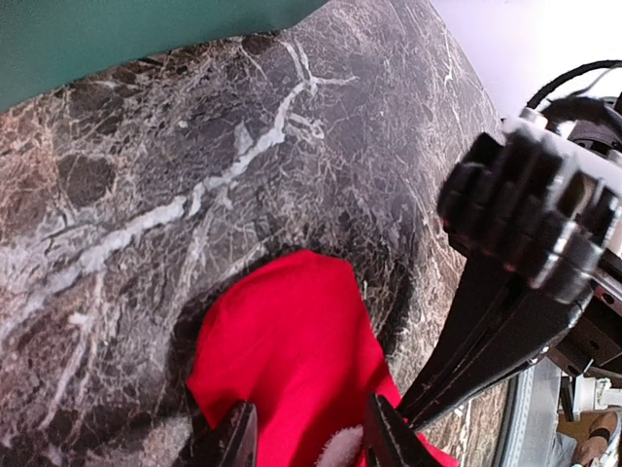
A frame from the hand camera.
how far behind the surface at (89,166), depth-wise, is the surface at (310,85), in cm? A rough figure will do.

7 cm

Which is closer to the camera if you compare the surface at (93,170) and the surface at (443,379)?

the surface at (93,170)

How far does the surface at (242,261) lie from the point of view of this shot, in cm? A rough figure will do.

11 cm

